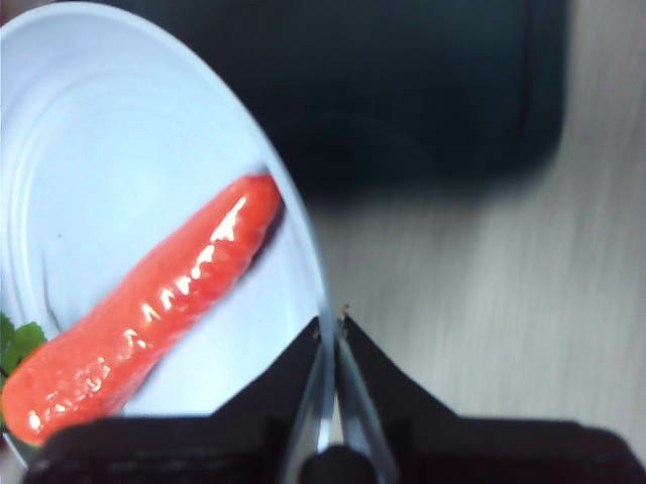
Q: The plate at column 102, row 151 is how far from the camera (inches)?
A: ~7 inches
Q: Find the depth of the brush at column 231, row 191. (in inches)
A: I can't find the brush in this picture.
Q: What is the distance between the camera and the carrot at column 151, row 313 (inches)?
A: ~6 inches
